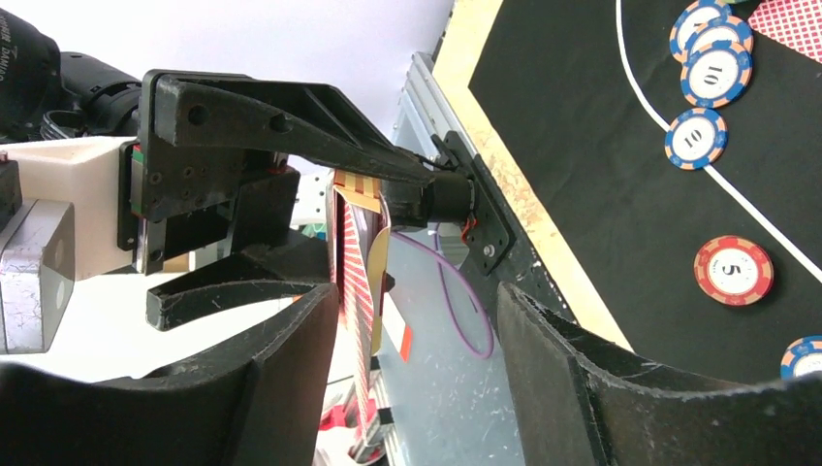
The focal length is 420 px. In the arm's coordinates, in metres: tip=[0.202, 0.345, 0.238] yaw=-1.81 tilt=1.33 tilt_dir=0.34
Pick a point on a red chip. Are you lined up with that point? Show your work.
Red chip: pixel (732, 262)
Going straight down, the gripper lands at: (772, 304)
Gap right in the picture ≈ -0.011 m
Gap up in the picture ≈ 0.024 m
Picture right, in the arm's axes = (cos(yaw), sin(yaw)) = (cos(-1.81), sin(-1.81)) = (-0.237, -0.972)
Picture up, in the arm's axes = (-sin(yaw), cos(yaw)) = (0.972, -0.237)
Move = gap right * picture right + gap up * picture up = -0.011 * (-0.237, -0.972) + 0.024 * (0.972, -0.237) = (0.026, 0.005) m
Target = tip + move = (0.202, 0.345) + (0.026, 0.005) = (0.228, 0.350) m
Length of the move = sqrt(0.026^2 + 0.005^2) = 0.026 m
Lined up (within 0.02 m)? 0.026 >= 0.02, so no
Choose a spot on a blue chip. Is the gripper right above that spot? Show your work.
Blue chip: pixel (717, 68)
Going straight down, the gripper lands at: (772, 304)
Gap right in the picture ≈ -0.006 m
Gap up in the picture ≈ 0.144 m
Picture right, in the arm's axes = (cos(yaw), sin(yaw)) = (cos(-1.81), sin(-1.81)) = (-0.237, -0.972)
Picture up, in the arm's axes = (-sin(yaw), cos(yaw)) = (0.972, -0.237)
Move = gap right * picture right + gap up * picture up = -0.006 * (-0.237, -0.972) + 0.144 * (0.972, -0.237) = (0.141, -0.028) m
Target = tip + move = (0.202, 0.345) + (0.141, -0.028) = (0.343, 0.317) m
Length of the move = sqrt(0.141^2 + (-0.028)^2) = 0.144 m
Lined up (within 0.02 m)? 0.144 >= 0.02, so no
